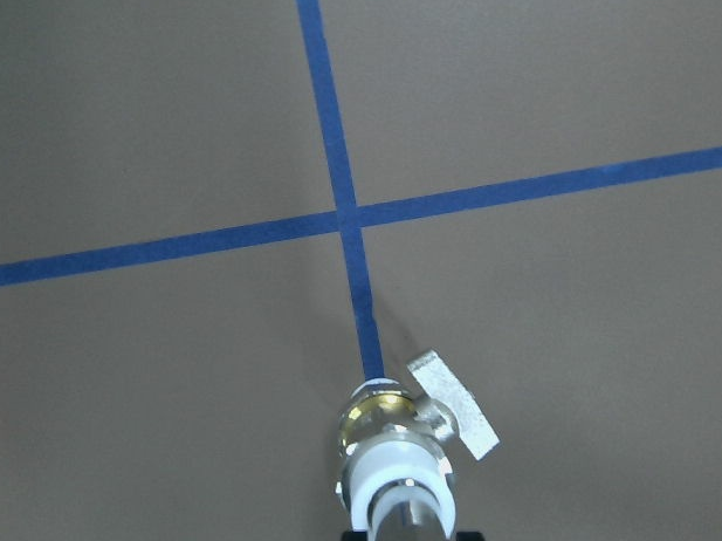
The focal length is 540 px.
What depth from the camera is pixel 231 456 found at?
0.263 m

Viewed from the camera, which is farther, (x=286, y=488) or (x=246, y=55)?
(x=286, y=488)

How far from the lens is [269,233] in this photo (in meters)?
0.253

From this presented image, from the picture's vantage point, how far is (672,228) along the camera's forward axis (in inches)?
9.99

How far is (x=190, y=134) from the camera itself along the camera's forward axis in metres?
0.248

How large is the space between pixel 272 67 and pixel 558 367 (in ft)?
0.639

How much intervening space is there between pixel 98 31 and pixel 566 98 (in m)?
0.215

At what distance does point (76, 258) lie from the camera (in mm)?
253

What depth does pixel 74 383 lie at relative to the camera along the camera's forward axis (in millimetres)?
259

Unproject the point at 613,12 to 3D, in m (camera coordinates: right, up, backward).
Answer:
(0.115, 0.118, -0.244)

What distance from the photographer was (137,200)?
251mm

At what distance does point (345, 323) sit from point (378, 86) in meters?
0.111

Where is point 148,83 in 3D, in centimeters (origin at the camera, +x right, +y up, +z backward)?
(-9.7, 8.5, -24.6)

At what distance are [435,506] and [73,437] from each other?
0.183 metres

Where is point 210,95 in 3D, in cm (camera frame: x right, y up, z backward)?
(-6.9, 8.0, -24.6)

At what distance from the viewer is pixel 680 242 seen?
25.5 cm

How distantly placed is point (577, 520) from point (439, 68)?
0.229 m

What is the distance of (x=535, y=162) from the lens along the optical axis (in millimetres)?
250

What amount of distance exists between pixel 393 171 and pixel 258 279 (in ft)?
0.266
